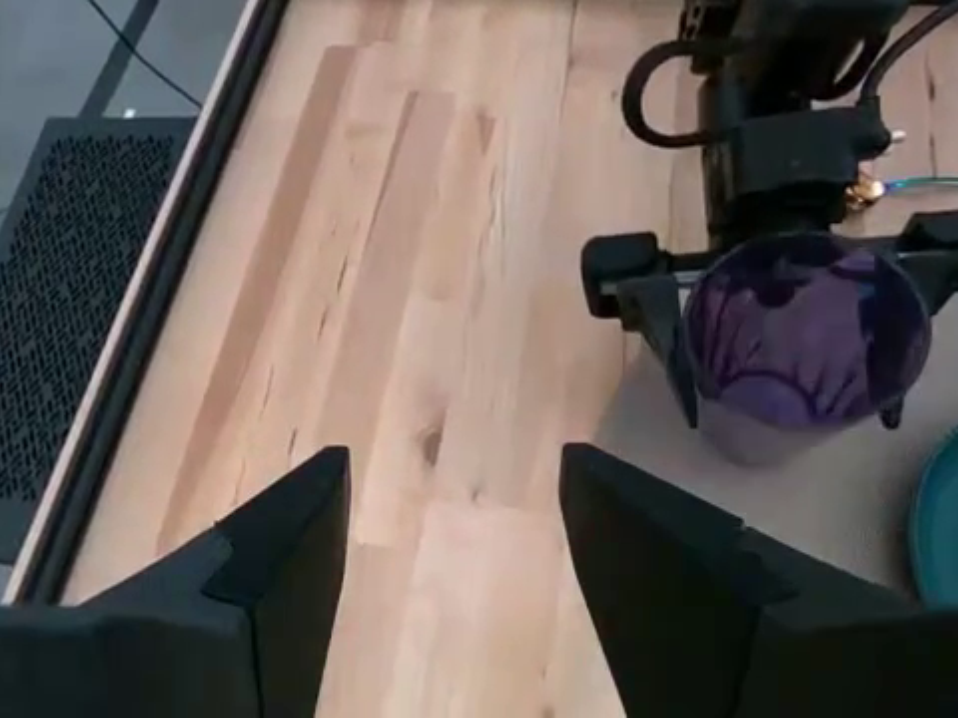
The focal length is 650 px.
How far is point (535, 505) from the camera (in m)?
0.414
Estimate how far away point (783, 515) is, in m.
0.391
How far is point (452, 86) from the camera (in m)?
0.559
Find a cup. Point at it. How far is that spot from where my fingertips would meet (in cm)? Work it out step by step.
Where the fingertips would meet: pixel (460, 478), depth ≈ 11.0 cm
Cup: pixel (805, 310), depth ≈ 29.8 cm
Ahead = object depth - fingertip depth = 29.8 - 11.0 = 18.8 cm
Right of the fingertips ≈ 17.8 cm
Down from the fingertips ≈ -4.5 cm
Total distance = sqrt(ahead^2 + right^2 + down^2) = sqrt(18.8^2 + 17.8^2 + (-4.5)^2) = 26.3 cm
